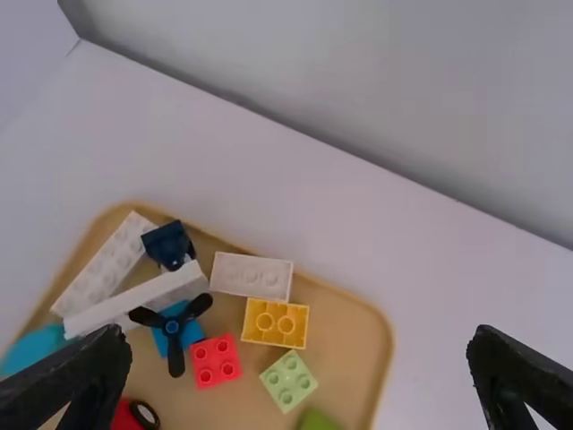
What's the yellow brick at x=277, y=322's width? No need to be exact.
Approximately 3 cm.
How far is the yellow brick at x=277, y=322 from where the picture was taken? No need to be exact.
Approximately 27 cm.
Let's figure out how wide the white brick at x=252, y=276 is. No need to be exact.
Approximately 3 cm.
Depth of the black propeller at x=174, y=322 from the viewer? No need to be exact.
Approximately 26 cm.
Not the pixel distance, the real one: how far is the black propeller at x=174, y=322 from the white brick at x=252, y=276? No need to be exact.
Approximately 7 cm.
